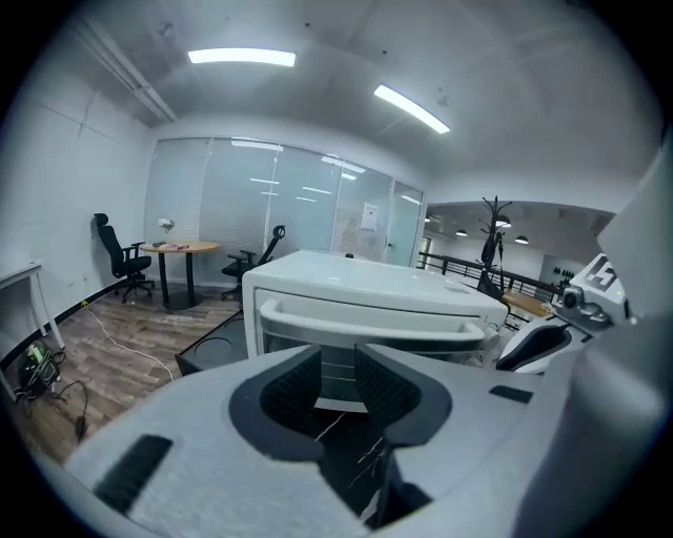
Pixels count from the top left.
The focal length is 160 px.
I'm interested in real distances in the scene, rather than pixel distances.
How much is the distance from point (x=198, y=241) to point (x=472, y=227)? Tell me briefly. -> Around 635 centimetres.
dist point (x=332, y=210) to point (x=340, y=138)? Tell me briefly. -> Roughly 139 centimetres.
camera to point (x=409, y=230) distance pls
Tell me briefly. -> Around 345 centimetres.
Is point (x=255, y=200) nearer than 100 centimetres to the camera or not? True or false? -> false
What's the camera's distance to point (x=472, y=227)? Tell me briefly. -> The depth is 364 centimetres.
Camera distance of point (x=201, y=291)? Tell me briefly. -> 204 centimetres, roughly.
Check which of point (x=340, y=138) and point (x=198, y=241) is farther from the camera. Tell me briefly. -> I'd go with point (x=340, y=138).
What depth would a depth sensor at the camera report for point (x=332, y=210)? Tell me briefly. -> The depth is 269 centimetres.
